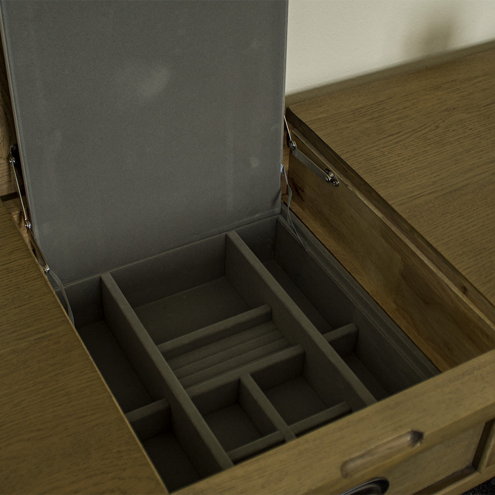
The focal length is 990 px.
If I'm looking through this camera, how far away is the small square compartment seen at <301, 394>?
37.6 inches
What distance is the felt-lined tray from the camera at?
38.5 inches
